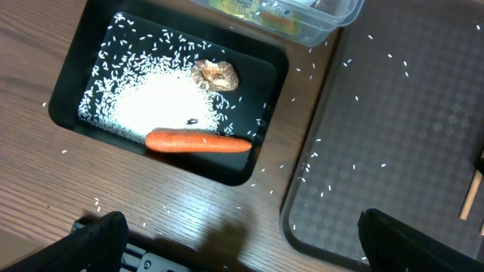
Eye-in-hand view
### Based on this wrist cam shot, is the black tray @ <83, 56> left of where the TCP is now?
yes

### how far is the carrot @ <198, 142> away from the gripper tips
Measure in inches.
Looks like 9.3 inches.

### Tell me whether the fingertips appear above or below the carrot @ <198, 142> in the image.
In the image, the fingertips are below the carrot @ <198, 142>.

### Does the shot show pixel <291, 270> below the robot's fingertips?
Yes.

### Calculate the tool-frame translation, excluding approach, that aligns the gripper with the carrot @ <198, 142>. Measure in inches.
It's 2.3 inches left and 3.0 inches down.

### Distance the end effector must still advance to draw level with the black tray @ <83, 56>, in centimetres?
About 27.7 centimetres, forward only.

